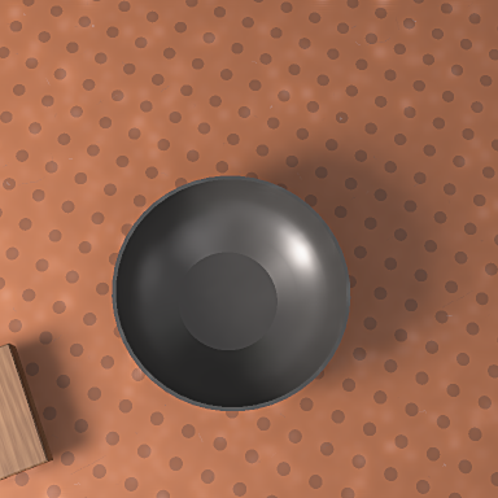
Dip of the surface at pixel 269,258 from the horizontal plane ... 25 degrees
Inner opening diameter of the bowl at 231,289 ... 12.5 cm
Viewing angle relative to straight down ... 13 degrees
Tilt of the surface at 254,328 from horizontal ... 0 degrees
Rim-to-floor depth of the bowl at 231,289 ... 3.7 cm
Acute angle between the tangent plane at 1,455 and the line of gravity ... 90 degrees
